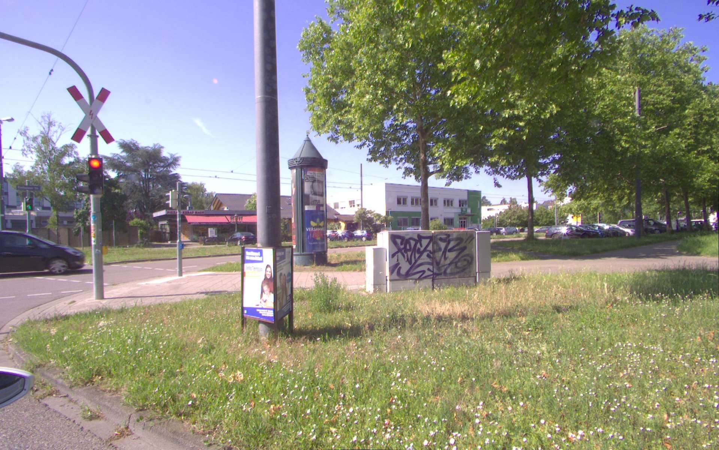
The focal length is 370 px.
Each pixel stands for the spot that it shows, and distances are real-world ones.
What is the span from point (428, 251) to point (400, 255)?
2.37ft

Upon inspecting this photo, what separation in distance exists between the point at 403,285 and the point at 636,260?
40.2 feet

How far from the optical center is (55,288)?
10.2m

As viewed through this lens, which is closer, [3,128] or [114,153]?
[3,128]

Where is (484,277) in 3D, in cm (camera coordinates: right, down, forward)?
(308, 110, 913)

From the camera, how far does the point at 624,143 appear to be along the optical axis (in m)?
21.1

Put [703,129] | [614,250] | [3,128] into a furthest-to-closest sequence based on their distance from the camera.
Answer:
1. [3,128]
2. [703,129]
3. [614,250]

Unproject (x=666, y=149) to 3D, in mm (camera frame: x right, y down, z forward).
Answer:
(22307, -5782, 26731)

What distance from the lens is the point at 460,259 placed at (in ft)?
29.6

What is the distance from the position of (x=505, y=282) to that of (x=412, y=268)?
9.38 feet

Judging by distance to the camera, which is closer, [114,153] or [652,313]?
[652,313]

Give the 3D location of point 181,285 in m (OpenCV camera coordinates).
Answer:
(-5.14, 1.49, 10.57)

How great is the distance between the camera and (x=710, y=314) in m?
5.26

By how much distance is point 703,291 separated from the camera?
726 centimetres

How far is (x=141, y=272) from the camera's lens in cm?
1427

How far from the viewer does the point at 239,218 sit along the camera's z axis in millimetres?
46584

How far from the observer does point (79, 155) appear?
41535 millimetres

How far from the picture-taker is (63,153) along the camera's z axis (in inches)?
1547

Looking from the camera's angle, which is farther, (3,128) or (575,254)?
(3,128)

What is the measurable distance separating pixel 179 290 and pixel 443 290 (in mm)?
6830

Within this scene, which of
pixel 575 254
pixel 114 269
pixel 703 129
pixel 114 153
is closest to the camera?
pixel 114 269

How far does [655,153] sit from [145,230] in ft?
186

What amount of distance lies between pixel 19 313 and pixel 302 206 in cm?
967
